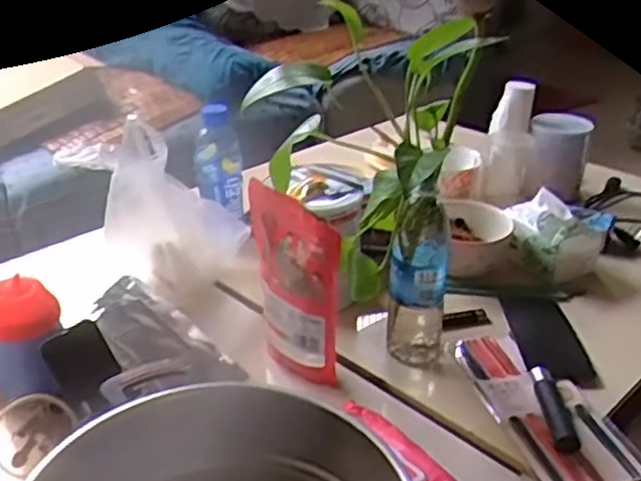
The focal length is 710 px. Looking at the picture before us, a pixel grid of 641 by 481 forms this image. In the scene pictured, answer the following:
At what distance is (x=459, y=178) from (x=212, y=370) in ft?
2.118

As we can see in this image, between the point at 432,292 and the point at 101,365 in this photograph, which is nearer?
the point at 101,365

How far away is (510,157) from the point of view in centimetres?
121.4

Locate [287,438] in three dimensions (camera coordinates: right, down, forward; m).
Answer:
(-0.031, 0.182, 0.655)

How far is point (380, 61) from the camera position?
2.386 m

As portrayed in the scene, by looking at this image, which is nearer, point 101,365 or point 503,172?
point 101,365

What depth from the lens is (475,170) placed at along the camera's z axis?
118.4cm

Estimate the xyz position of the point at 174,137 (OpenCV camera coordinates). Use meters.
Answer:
(-0.373, -0.264, 1.810)

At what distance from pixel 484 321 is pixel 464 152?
41.7cm

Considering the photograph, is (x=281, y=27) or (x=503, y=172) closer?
(x=503, y=172)

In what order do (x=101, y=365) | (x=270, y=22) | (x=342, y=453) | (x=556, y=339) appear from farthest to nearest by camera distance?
(x=270, y=22) > (x=556, y=339) > (x=101, y=365) > (x=342, y=453)

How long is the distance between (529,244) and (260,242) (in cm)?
39.3

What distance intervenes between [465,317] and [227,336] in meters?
0.328

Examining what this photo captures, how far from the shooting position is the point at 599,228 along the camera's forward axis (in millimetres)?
1056

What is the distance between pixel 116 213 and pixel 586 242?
0.658m

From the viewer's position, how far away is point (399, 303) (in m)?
0.815

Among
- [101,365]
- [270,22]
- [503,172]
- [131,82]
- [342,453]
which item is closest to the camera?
[342,453]

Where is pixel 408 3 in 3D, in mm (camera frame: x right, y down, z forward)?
(326, -884, 2653)

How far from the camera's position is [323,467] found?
659 mm

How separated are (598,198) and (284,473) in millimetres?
845

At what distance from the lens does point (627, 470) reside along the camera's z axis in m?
0.708

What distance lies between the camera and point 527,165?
1194 millimetres

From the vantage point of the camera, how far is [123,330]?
0.726 meters
